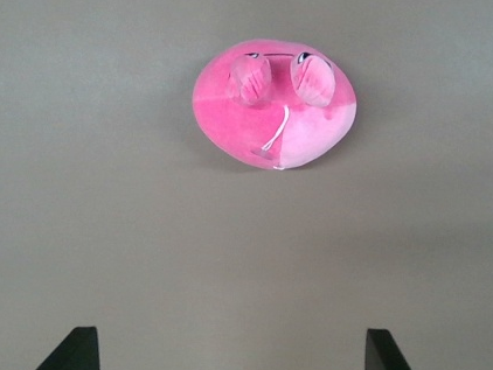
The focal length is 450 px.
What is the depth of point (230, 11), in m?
0.592
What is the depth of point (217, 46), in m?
0.600
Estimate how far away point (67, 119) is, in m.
0.620
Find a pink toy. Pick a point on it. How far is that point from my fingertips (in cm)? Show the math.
Where the fingertips would meet: at (232, 355), depth ~ 16.4 cm
Pink toy: at (273, 103), depth ~ 46.6 cm
Forward = object depth - fingertip depth = 46.6 - 16.4 = 30.2 cm
Right of the fingertips ~ 2.4 cm
Down from the fingertips ~ -14.6 cm
Straight-line distance = sqrt(forward**2 + right**2 + down**2) = sqrt(30.2**2 + 2.4**2 + (-14.6)**2) = 33.6 cm
